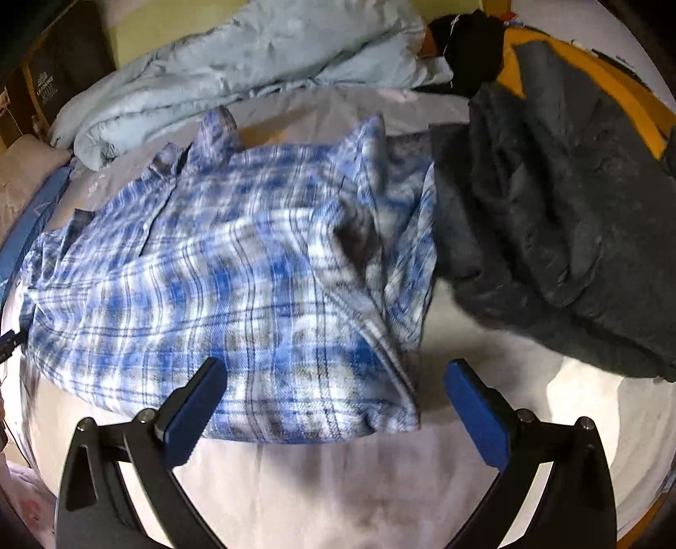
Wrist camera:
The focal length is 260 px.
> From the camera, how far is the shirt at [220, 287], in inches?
Approx. 6.2 inches.
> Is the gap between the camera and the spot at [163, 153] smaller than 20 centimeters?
No.
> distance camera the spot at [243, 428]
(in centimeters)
Approx. 11.8 centimeters.
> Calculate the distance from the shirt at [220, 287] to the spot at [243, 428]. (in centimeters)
Approx. 8.9 centimeters.
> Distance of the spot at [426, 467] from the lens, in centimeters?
Approx. 11.3 centimeters.
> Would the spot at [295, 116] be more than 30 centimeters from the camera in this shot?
Yes.
